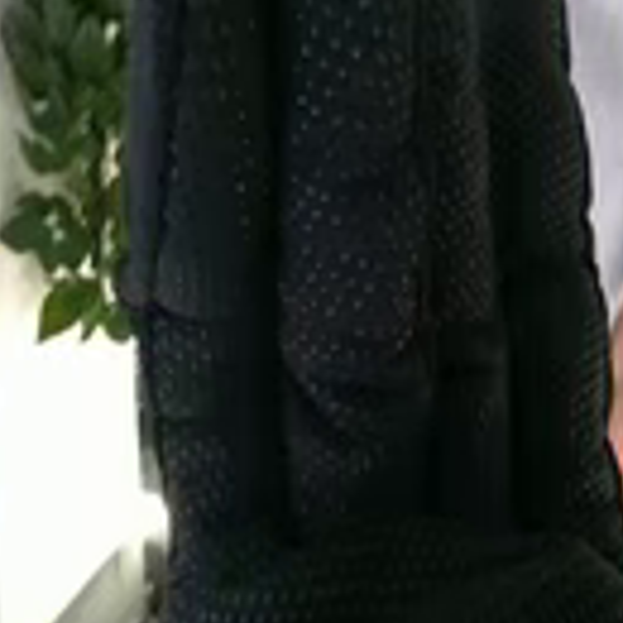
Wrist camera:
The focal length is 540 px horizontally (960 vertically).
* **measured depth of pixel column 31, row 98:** 1.8 meters
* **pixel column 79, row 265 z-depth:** 1.8 meters
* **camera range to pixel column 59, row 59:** 1.8 meters
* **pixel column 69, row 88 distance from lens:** 1.8 meters
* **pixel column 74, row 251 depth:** 1.8 meters
